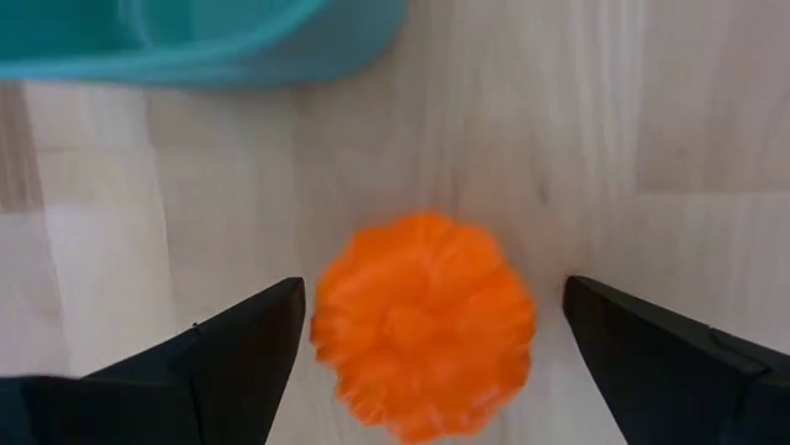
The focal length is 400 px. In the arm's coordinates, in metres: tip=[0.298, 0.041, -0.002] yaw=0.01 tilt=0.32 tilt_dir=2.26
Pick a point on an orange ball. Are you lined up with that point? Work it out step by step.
Orange ball: at (424, 324)
Spot straight below the gripper: (435, 291)
Error right in the picture ≈ 0.001 m
Error up in the picture ≈ 0.000 m
Picture right, in the arm's axes = (cos(yaw), sin(yaw)) = (cos(0.01), sin(0.01)) = (1.000, 0.010)
Picture up, in the arm's axes = (-sin(yaw), cos(yaw)) = (-0.010, 1.000)
Move = error right * picture right + error up * picture up = 0.001 * (1.000, 0.010) + 0.000 * (-0.010, 1.000) = (0.001, 0.000) m
Target = tip + move = (0.298, 0.041) + (0.001, 0.000) = (0.299, 0.041) m
Length of the move = sqrt(0.001^2 + 0.000^2) = 0.001 m
Lined up (within 0.02 m)? 0.001 < 0.02, so yes
